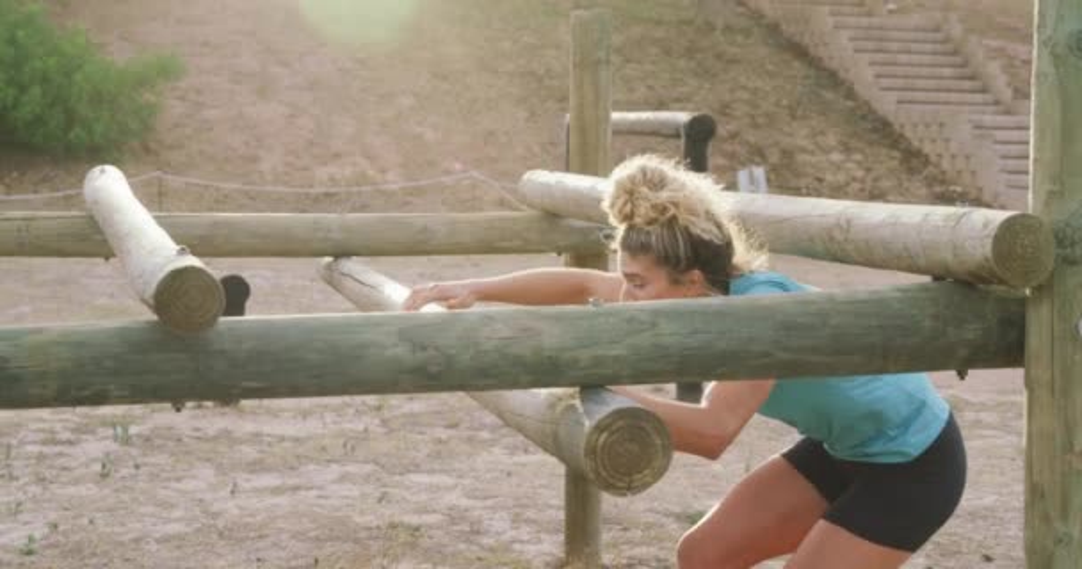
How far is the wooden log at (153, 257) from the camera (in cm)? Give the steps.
Opposite edges: (83, 179), (213, 324)
Real size ≈ 34.7 cm
Apparent size = sqrt((213 - 83)^2 + (324 - 179)^2) = 195 px
Focal length ≈ 1490 px
Distance from the camera = focal length * real size / apparent size = 1490 * 34.7 / 195 = 265.1 cm
